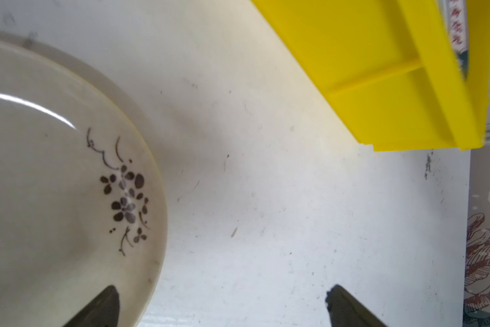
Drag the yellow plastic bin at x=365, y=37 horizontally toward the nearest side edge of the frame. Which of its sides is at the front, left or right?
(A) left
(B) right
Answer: B
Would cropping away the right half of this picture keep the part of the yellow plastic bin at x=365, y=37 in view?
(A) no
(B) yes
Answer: A
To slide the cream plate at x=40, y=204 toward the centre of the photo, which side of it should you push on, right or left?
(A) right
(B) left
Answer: B
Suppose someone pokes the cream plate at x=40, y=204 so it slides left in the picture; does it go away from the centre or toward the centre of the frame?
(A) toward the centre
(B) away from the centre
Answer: B
